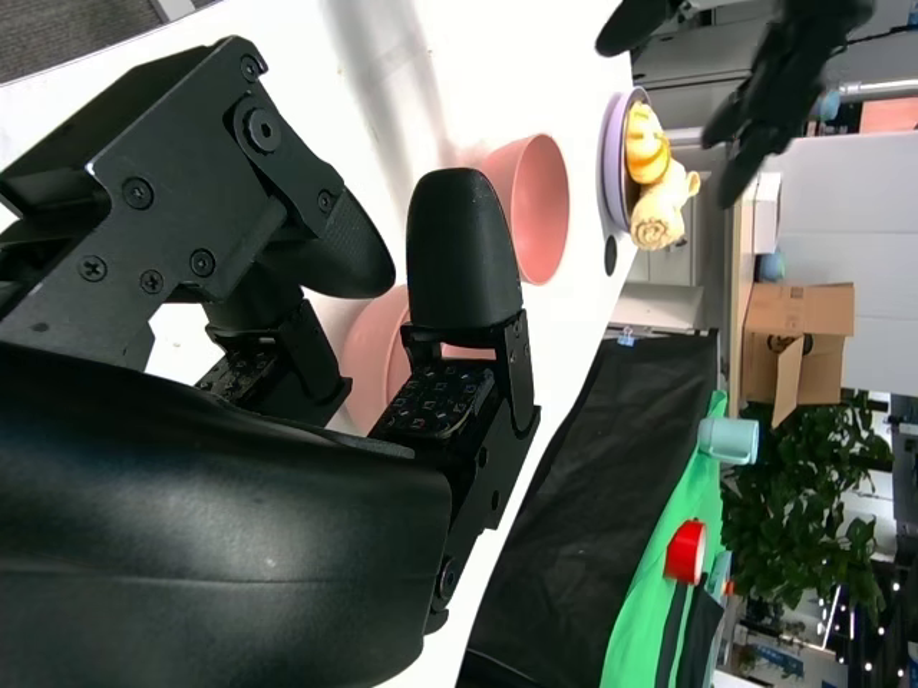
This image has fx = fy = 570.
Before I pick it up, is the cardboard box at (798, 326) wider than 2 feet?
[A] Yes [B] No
[B] No
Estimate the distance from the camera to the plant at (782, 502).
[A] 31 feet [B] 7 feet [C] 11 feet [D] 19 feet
[C] 11 feet
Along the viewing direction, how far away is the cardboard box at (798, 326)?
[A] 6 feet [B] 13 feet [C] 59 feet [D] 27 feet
[A] 6 feet
